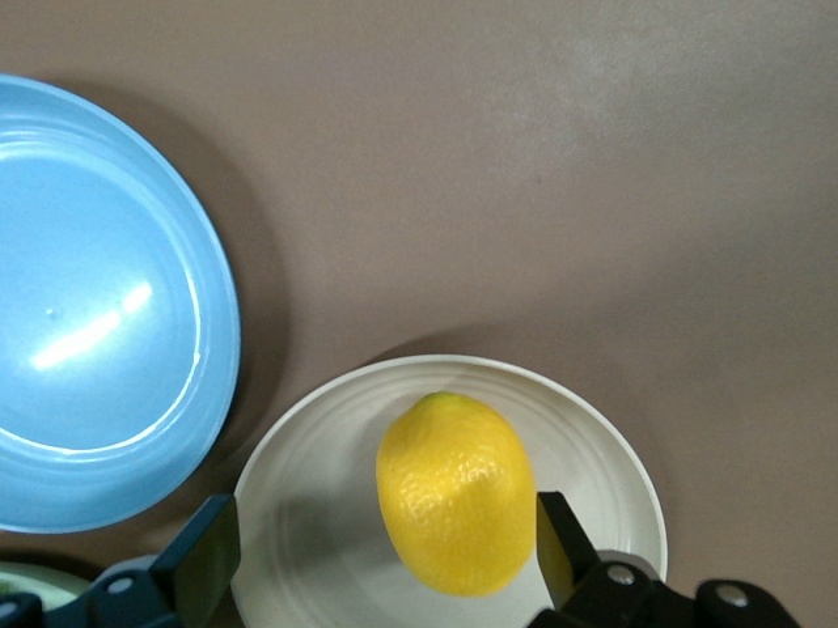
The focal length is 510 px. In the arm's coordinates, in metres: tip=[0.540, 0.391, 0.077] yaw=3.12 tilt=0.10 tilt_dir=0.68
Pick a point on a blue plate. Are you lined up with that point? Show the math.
Blue plate: pixel (121, 332)
Going straight down, the gripper lands at: (400, 452)
Error right in the image ~ -0.133 m
Error up in the image ~ 0.040 m
Image right, in the arm's axes = (cos(yaw), sin(yaw)) = (cos(3.12), sin(3.12)) = (-1.000, 0.022)
Image up, in the arm's axes = (-sin(yaw), cos(yaw)) = (-0.022, -1.000)
Move = error right * image right + error up * image up = -0.133 * (-1.000, 0.022) + 0.040 * (-0.022, -1.000) = (0.132, -0.043) m
Goal = tip + move = (0.540, 0.391) + (0.132, -0.043) = (0.672, 0.348) m
Distance to move = sqrt(0.132**2 + (-0.043)**2) = 0.139 m
Lined up (within 0.02 m)? 0.139 >= 0.02, so no
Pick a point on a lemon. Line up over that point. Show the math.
Lemon: pixel (455, 480)
Going straight down, the gripper lands at: (400, 452)
Error right in the image ~ 0.021 m
Error up in the image ~ -0.007 m
Image right, in the arm's axes = (cos(yaw), sin(yaw)) = (cos(3.12), sin(3.12)) = (-1.000, 0.022)
Image up, in the arm's axes = (-sin(yaw), cos(yaw)) = (-0.022, -1.000)
Move = error right * image right + error up * image up = 0.021 * (-1.000, 0.022) + (-0.007) * (-0.022, -1.000) = (-0.021, 0.007) m
Goal = tip + move = (0.540, 0.391) + (-0.021, 0.007) = (0.519, 0.398) m
Distance to move = sqrt((-0.021)**2 + 0.007**2) = 0.022 m
Lined up before moving (within 0.02 m)? 0.022 >= 0.02, so no
